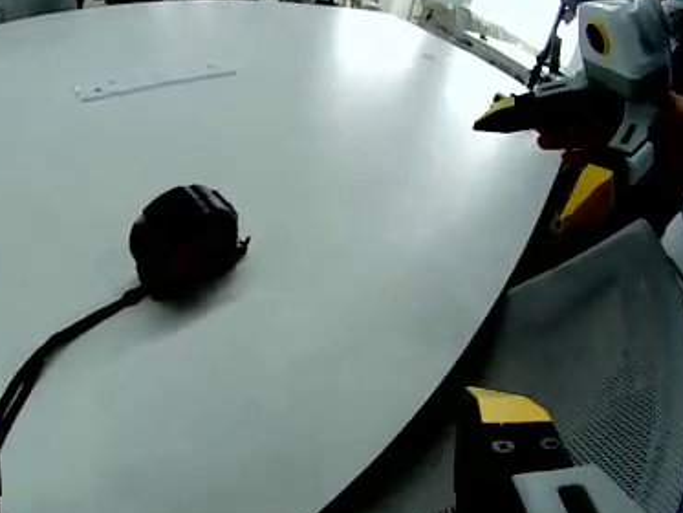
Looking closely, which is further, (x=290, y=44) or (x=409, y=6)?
(x=409, y=6)

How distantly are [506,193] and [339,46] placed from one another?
1.830ft

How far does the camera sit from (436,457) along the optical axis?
0.278m

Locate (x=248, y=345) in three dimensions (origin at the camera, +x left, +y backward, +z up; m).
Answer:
(0.069, -0.285, -0.069)

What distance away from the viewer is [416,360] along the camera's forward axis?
1.070ft

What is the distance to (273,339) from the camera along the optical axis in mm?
296

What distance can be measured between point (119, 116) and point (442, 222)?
43.3cm

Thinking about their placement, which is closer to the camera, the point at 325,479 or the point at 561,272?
the point at 325,479

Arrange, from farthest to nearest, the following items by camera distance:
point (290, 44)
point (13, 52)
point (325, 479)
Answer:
point (290, 44) > point (13, 52) > point (325, 479)

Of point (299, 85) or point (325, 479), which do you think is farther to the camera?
point (299, 85)

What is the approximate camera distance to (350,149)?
517 millimetres

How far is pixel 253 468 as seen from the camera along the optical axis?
0.746 ft

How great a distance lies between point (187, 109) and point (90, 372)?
0.384 meters

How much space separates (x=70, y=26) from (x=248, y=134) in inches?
23.39

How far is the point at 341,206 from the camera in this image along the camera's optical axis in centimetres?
42.9

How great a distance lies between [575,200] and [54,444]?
1.267 feet

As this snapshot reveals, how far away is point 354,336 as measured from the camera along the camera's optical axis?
12.71 inches

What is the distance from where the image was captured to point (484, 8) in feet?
12.950

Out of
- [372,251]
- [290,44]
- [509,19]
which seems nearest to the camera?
[372,251]

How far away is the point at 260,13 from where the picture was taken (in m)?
0.922

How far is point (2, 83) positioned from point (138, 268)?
1.555 ft

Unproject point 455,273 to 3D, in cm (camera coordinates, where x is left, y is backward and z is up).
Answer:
(-12.5, -41.5, -2.1)

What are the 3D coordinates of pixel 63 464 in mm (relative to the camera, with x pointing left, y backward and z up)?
(164, -176, -143)
